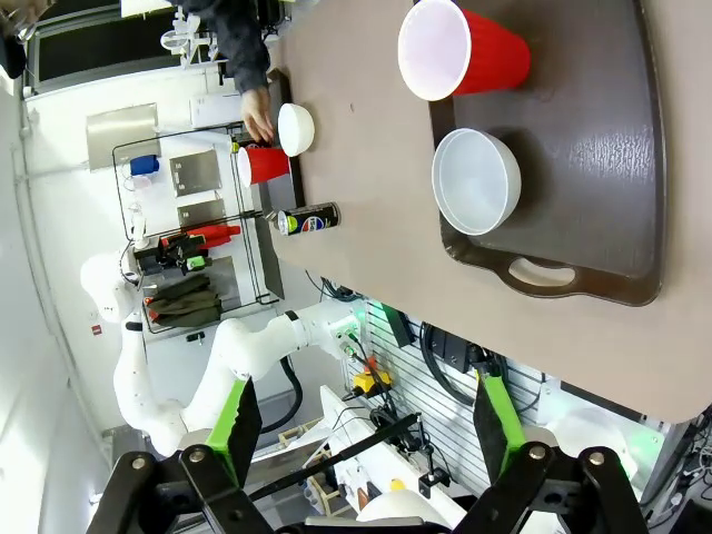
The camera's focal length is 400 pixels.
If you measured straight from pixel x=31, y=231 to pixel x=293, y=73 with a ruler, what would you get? 13.0 ft
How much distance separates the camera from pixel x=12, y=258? 9.3 ft
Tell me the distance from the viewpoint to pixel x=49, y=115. 9.9 ft
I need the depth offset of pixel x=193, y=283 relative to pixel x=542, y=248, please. 11.8 ft
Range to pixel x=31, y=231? 10.4 ft
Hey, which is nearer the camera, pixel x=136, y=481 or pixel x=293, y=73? pixel x=136, y=481
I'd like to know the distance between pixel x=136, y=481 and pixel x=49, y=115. 15.1 ft
